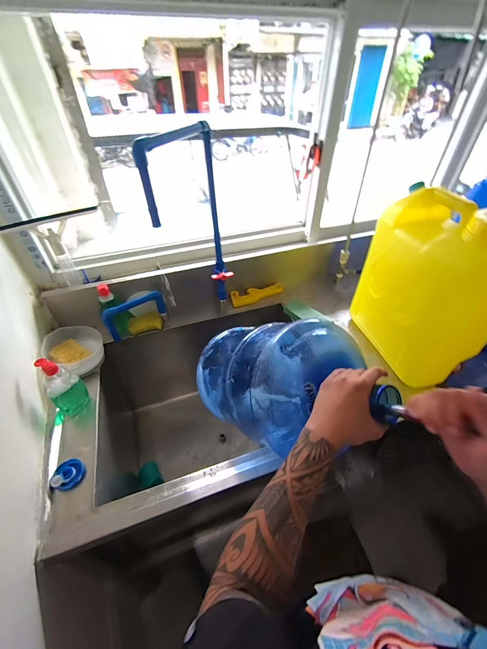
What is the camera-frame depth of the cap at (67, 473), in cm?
57.4
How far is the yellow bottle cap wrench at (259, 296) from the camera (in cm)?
101.9
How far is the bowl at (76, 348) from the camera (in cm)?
78.0
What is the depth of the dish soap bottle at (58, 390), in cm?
65.4
